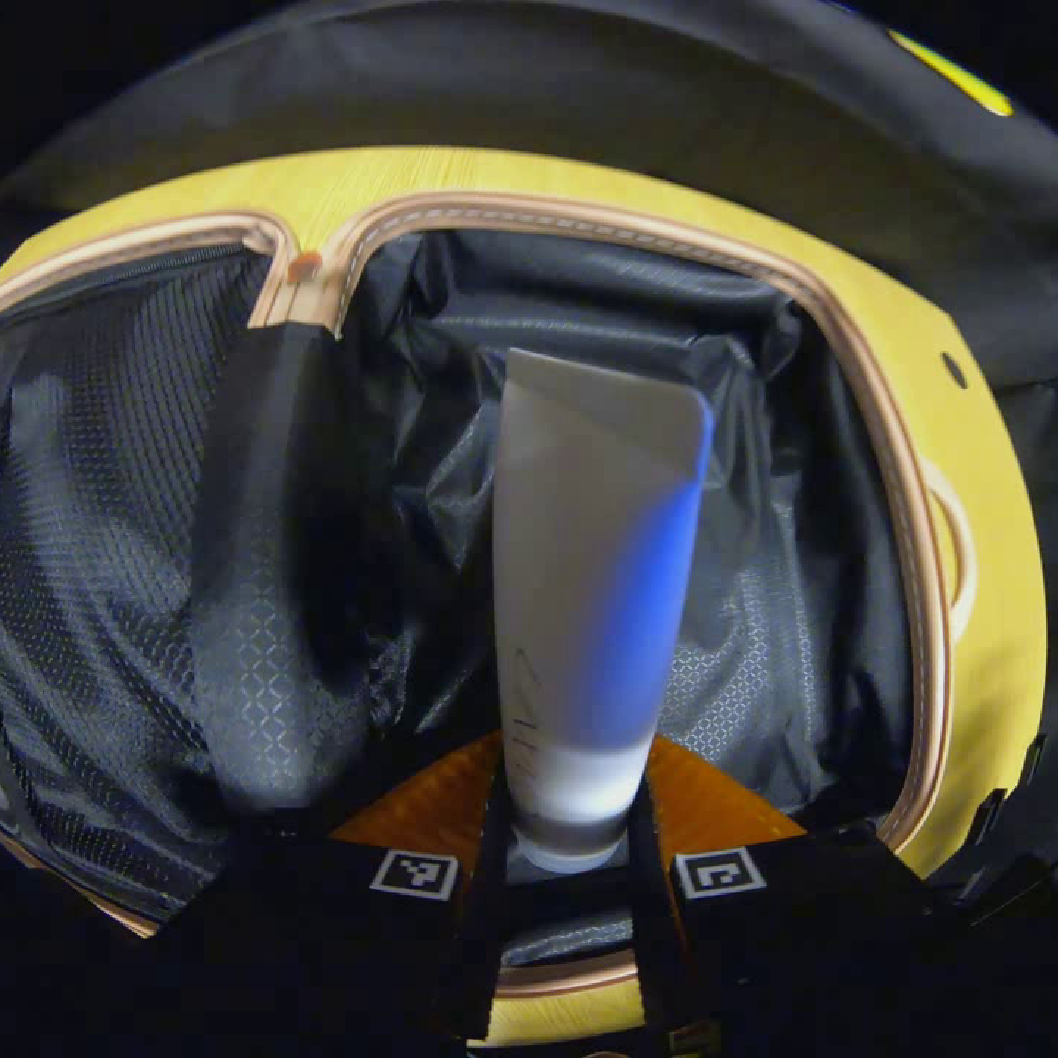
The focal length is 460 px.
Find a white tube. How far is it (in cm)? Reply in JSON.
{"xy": [603, 445], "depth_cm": 5.9}
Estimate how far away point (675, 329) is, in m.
0.205
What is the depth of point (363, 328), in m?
0.125
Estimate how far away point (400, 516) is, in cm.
14.4
